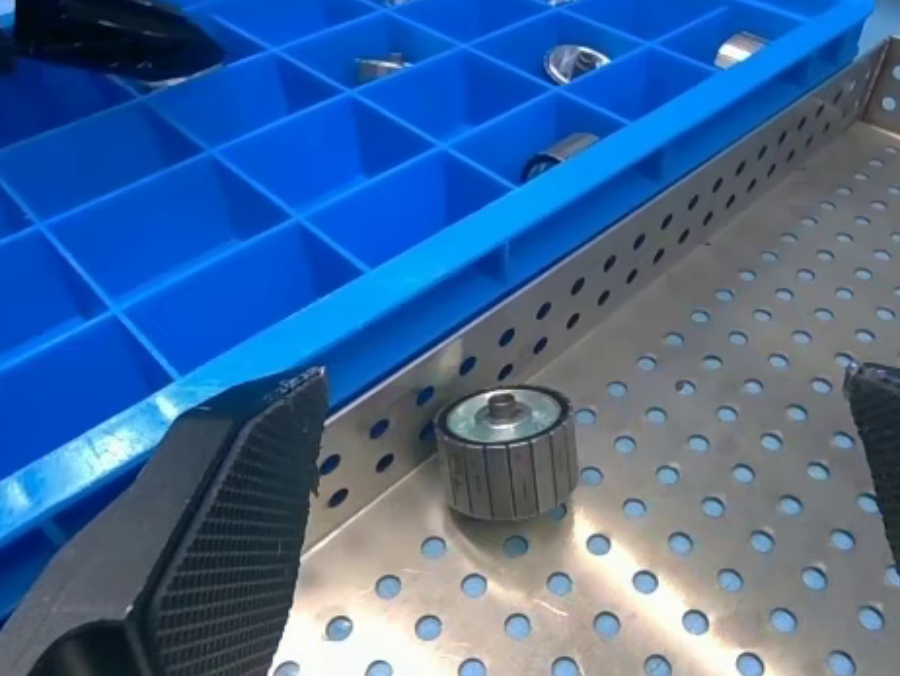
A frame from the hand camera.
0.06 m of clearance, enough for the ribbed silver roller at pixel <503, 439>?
Yes.

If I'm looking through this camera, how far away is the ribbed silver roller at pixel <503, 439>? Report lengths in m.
0.196 m.

